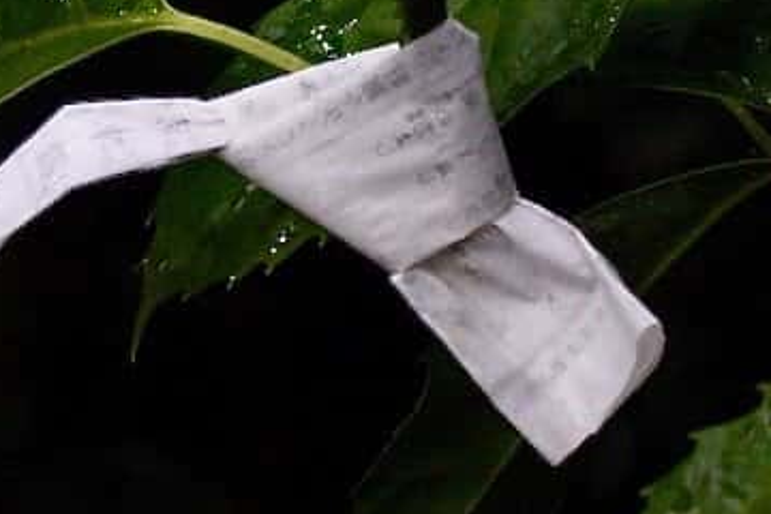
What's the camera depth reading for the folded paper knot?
From the viewpoint of this photo, the folded paper knot is 17.7 inches away.
